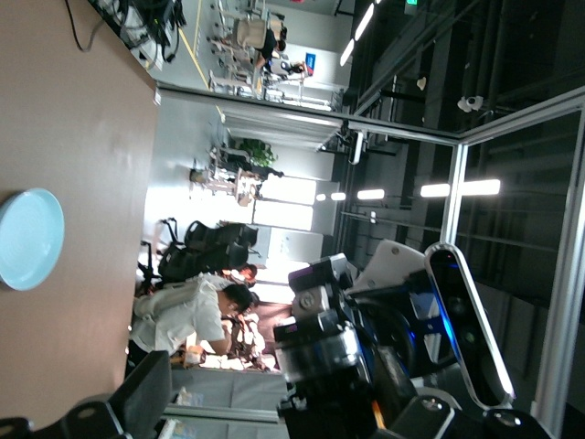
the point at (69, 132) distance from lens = 74.6 centimeters
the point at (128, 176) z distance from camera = 107.5 centimeters
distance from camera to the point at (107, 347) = 110.2 centimeters
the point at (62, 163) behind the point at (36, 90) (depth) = 10.2 centimeters
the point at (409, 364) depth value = 22.3 centimeters
